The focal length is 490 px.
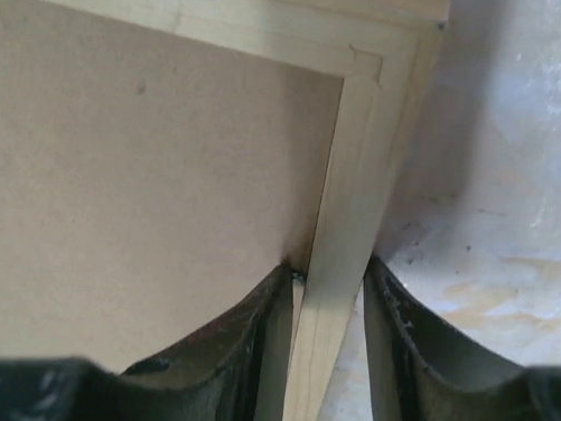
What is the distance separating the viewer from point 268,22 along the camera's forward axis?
0.304 feet

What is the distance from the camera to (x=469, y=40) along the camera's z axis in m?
0.089

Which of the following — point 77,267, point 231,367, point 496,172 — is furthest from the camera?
point 77,267

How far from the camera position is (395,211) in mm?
127

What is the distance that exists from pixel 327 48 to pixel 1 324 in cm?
21.9

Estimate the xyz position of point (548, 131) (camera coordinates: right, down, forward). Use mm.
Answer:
(58, -17, 97)

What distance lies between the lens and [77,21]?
0.366 feet

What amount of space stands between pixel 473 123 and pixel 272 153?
0.160 ft

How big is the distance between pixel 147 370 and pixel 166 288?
0.110 metres

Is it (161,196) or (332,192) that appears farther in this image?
(161,196)

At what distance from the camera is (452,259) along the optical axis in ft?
0.441

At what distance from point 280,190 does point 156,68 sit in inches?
1.67

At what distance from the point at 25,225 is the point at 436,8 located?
0.503 feet

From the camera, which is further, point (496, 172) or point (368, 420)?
point (368, 420)

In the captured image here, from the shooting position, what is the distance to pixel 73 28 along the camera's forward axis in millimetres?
113

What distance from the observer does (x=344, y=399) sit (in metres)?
0.220

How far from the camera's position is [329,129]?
11.2 centimetres

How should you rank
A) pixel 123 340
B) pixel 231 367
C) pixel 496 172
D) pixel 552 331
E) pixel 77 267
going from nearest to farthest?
pixel 231 367
pixel 496 172
pixel 552 331
pixel 77 267
pixel 123 340

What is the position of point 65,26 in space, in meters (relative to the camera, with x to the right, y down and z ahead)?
(-0.048, -0.041, 0.113)

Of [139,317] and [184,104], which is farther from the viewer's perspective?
[139,317]

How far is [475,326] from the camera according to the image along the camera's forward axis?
154 mm

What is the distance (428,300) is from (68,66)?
120 mm

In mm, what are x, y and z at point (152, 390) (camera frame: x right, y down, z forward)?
(-11, 16, 44)
